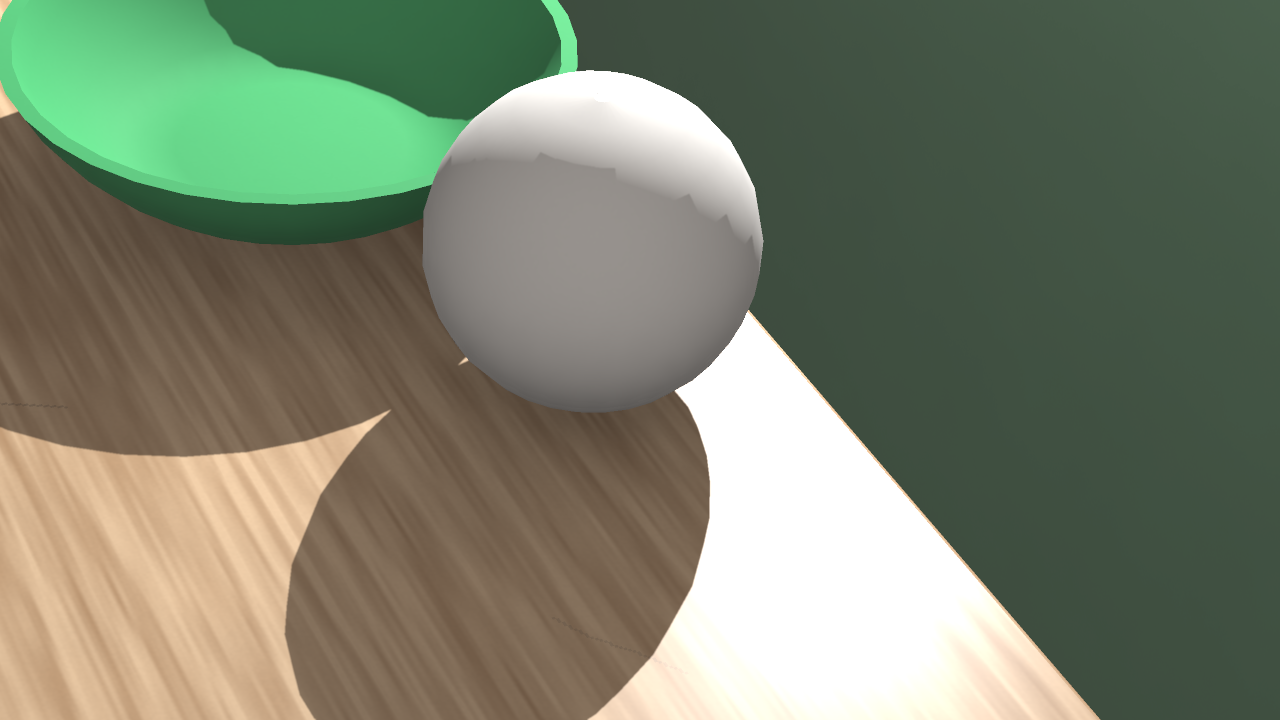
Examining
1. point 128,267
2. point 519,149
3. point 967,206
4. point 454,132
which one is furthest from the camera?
point 967,206

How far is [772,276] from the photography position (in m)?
1.101

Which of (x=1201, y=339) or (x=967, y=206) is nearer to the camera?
(x=1201, y=339)

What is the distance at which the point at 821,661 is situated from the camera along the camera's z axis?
0.404 m

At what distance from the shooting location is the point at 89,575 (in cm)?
40.8

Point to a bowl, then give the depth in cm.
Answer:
(271, 101), 51.1 cm

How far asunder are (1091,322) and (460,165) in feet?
1.655

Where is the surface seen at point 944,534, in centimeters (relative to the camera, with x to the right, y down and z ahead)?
(11.8, 6.8, 101.9)

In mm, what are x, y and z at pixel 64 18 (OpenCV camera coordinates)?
(-109, -65, 499)

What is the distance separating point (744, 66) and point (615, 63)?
12.6cm

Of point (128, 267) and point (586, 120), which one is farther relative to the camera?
point (128, 267)

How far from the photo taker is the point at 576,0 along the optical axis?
3.989 ft

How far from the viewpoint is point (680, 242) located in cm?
41.4

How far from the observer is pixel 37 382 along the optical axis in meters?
0.444

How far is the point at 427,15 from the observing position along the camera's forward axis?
0.521 meters

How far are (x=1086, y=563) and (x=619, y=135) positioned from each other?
0.551 meters

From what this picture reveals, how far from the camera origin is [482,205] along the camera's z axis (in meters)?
0.416

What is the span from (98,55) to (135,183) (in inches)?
2.59
